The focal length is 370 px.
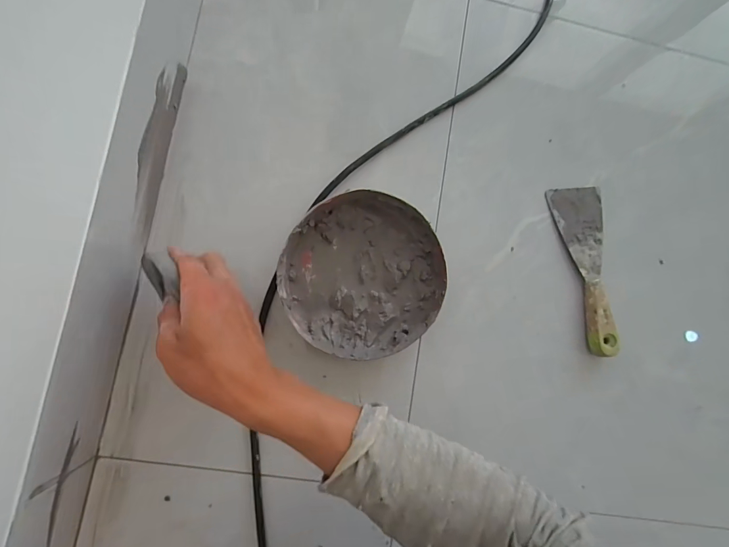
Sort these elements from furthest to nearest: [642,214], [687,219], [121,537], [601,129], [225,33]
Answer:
[642,214]
[687,219]
[601,129]
[225,33]
[121,537]

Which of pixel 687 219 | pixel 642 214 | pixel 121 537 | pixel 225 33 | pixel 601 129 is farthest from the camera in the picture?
pixel 642 214

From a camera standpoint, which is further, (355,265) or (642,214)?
(642,214)

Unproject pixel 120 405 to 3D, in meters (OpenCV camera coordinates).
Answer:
(-0.245, 0.133, 0.374)

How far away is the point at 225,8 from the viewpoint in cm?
43.0

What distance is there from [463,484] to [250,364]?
0.568 ft

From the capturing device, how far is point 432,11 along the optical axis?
47.4 cm

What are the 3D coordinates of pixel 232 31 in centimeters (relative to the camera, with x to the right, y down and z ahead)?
(-15.2, -27.9, 42.9)

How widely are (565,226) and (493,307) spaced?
13.5 centimetres

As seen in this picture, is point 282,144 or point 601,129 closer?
point 282,144

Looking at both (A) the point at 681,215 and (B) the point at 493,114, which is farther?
(A) the point at 681,215

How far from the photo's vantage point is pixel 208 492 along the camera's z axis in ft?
1.24

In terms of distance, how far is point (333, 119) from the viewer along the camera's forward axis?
428mm

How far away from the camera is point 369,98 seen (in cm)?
44.3

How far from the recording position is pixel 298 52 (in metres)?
0.44

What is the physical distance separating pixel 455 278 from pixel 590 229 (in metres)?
0.18

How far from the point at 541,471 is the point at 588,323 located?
17.6 cm

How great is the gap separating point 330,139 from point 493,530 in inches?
15.30

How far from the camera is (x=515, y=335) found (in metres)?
0.44

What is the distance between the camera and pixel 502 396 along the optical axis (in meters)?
0.43

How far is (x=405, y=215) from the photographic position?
15.99 inches

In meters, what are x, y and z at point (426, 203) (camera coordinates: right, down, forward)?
(0.073, -0.082, 0.439)

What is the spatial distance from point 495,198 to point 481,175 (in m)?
0.03
